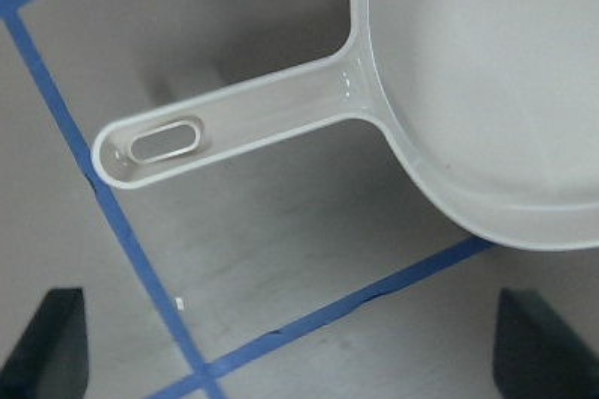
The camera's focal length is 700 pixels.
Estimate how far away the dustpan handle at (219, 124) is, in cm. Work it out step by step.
Physical size ≈ 14.0 cm
Endpoints: (95, 163), (366, 80)
Size in pixels = √((366 − 95)² + (163 − 80)²) = 283 px
Depth = focal length × physical size ÷ size in pixels = 700 × 14.0 ÷ 283 = 34.6 cm
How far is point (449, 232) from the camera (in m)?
0.382
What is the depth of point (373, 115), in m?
0.348
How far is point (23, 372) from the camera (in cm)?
10.8
